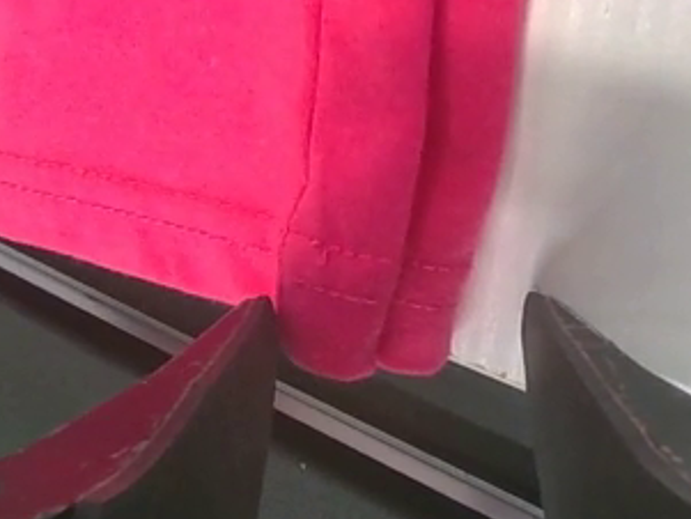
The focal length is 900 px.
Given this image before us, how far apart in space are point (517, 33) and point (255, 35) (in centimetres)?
4.7

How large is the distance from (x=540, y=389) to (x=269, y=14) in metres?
0.076

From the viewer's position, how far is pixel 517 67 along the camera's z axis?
0.454 feet

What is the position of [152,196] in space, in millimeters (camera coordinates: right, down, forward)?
(-37, -13, 180)

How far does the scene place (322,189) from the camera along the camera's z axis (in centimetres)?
14.8

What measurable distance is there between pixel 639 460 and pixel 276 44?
0.099 metres

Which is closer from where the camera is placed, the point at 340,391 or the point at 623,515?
the point at 623,515

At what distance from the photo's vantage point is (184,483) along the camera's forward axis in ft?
0.300

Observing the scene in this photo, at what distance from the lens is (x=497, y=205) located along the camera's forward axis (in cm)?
14.9

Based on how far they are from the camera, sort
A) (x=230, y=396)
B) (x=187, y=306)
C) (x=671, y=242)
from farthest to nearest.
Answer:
(x=187, y=306), (x=671, y=242), (x=230, y=396)

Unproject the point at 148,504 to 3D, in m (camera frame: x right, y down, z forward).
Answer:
(-0.017, 0.021, 0.080)

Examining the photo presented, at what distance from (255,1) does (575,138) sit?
60mm

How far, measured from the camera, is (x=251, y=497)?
12.7 cm

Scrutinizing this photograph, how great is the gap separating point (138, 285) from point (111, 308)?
1.2 centimetres

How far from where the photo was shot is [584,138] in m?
0.136

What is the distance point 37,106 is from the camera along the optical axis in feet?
0.627

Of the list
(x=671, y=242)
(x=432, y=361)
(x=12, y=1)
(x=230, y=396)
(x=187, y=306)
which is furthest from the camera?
(x=187, y=306)

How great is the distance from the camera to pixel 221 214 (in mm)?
172

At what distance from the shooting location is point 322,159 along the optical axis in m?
0.147

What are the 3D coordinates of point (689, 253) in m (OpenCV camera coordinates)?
(0.052, -0.001, 0.132)

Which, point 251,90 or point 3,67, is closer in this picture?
point 251,90

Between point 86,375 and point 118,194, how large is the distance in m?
0.071

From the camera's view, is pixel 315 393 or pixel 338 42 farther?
pixel 315 393
